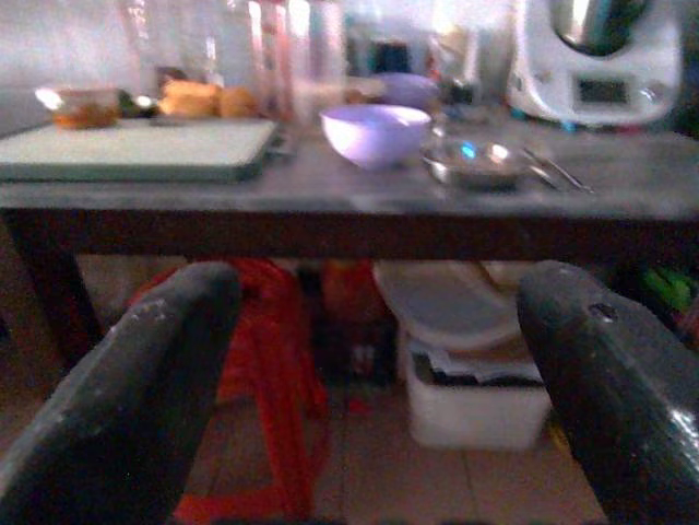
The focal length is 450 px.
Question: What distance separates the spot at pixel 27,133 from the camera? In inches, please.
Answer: Roughly 24.5in

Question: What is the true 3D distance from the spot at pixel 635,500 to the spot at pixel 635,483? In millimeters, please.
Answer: Roughly 3mm

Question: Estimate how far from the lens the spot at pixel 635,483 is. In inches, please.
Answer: Roughly 2.5in

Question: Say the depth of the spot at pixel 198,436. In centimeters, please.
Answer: Roughly 7.8cm

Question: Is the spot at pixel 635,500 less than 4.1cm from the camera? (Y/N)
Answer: N

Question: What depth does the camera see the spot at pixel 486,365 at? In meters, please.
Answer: Roughly 0.911m

